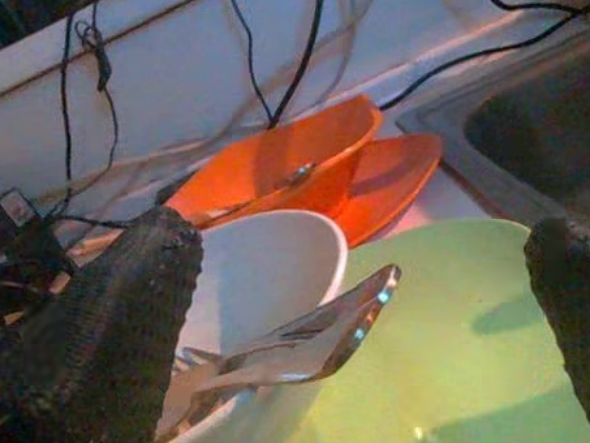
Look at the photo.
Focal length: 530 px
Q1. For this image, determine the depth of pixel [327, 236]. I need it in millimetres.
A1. 235

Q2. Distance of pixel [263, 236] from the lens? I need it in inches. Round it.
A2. 11

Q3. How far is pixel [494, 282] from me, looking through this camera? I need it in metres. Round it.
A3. 0.23

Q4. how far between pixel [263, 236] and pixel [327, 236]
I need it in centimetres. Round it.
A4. 5

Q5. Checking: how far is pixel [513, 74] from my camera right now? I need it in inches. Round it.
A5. 20

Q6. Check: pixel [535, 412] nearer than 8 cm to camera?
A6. No.

